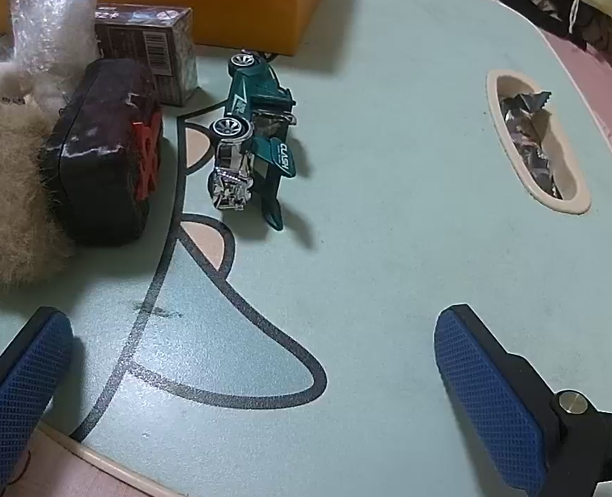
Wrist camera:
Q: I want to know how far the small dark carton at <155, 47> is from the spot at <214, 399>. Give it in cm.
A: 14.3 centimeters
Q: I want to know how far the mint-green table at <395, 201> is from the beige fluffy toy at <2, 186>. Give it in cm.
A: 13.9 centimeters
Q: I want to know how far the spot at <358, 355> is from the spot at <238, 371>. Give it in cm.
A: 3.6 centimeters
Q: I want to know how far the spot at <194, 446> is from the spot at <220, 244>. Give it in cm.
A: 6.9 centimeters
